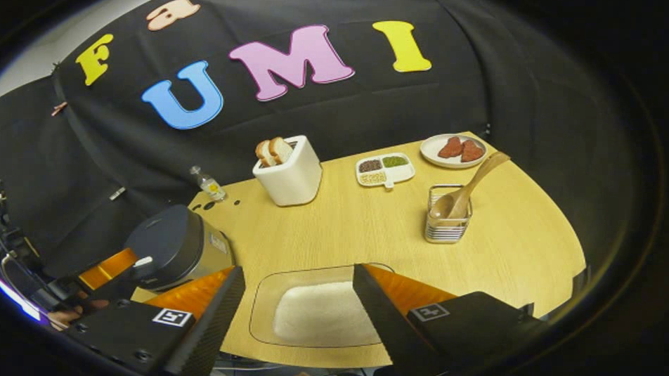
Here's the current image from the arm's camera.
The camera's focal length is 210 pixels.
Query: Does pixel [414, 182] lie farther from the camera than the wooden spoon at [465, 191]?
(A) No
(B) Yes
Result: (B) Yes
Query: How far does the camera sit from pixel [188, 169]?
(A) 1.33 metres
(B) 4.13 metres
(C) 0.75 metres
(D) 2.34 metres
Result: (C) 0.75 metres
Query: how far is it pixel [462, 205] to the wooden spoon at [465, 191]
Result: 0.03 metres.
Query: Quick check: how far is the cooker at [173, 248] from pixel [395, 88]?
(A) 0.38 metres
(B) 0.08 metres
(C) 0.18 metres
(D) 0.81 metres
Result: (D) 0.81 metres
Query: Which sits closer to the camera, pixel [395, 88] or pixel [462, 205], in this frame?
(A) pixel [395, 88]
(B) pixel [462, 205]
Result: (B) pixel [462, 205]
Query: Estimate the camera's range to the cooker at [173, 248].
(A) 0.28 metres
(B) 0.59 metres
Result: (A) 0.28 metres
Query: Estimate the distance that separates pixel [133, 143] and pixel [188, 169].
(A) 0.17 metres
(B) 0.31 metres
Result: (B) 0.31 metres
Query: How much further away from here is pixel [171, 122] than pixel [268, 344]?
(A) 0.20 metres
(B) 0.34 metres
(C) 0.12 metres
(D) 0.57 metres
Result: (B) 0.34 metres
